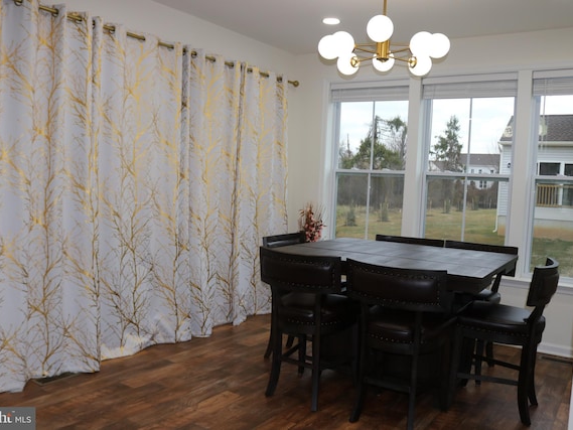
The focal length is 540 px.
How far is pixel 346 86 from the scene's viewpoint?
216 inches

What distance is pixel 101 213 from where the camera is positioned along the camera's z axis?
3797 millimetres

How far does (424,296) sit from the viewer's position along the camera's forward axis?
2791 millimetres

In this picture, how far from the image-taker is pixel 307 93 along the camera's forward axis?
18.8 feet

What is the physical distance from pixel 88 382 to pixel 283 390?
124 cm

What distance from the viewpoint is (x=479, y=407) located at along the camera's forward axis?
3288mm

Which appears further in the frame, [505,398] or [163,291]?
[163,291]

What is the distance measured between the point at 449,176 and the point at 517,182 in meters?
0.62

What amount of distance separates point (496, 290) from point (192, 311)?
2.41 metres

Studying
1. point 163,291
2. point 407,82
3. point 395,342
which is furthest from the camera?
point 407,82

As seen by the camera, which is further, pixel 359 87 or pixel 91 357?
pixel 359 87

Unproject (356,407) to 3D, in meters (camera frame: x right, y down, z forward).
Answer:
(0.40, 1.08, 3.05)

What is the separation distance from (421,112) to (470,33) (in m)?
0.80

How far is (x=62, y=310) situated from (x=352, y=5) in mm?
2951

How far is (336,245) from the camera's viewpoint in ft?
13.5

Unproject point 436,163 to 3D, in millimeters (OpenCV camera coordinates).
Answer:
(1418, -485, 5129)

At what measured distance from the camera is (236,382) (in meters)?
3.54

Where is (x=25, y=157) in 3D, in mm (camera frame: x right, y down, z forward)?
(-1557, -343, 3249)

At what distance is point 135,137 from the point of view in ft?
13.1

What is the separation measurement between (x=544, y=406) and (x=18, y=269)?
129 inches

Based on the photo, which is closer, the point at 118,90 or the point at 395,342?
the point at 395,342

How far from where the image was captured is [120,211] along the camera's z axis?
3.89m

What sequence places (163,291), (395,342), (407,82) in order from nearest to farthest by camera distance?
1. (395,342)
2. (163,291)
3. (407,82)
